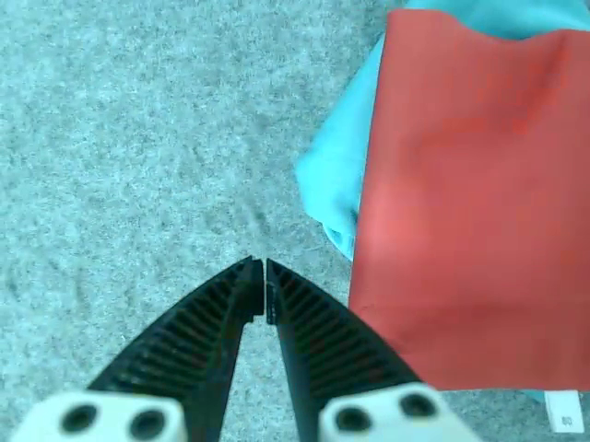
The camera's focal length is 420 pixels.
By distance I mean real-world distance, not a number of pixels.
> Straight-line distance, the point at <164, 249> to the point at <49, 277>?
It's about 6.8 centimeters.
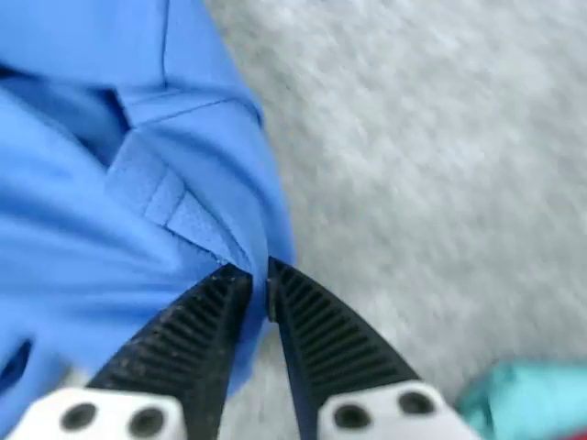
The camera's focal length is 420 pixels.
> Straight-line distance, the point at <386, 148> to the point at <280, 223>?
It's about 5.2 centimeters.
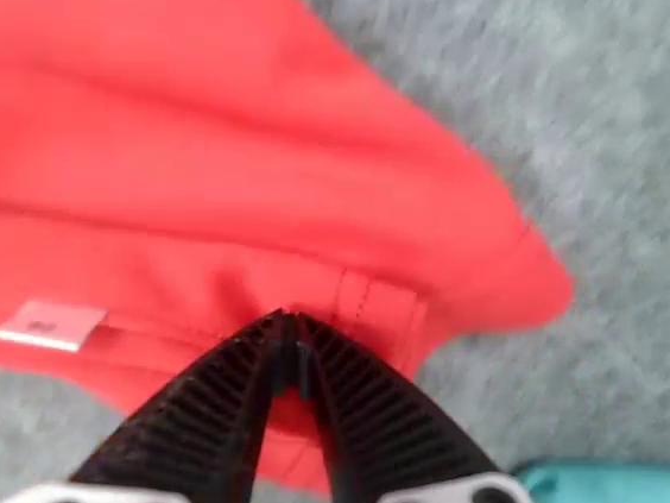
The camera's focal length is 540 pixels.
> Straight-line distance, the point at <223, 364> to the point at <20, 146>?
It's about 8.2 centimeters.
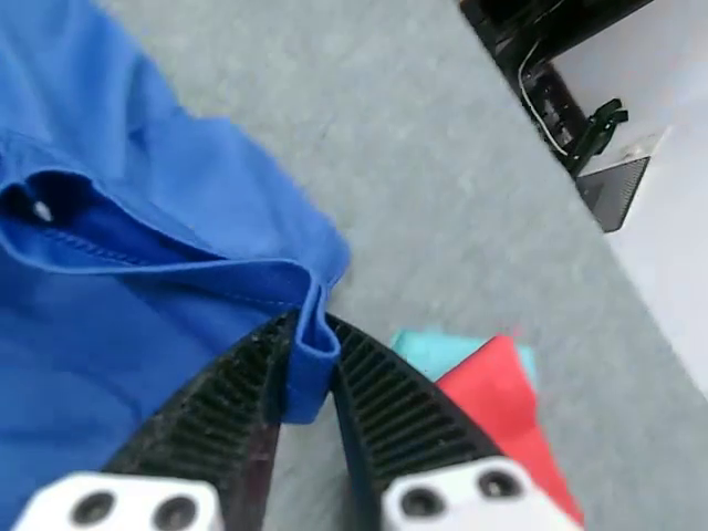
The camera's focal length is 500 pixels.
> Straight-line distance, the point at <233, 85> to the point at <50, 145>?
It's about 11.1 centimeters.
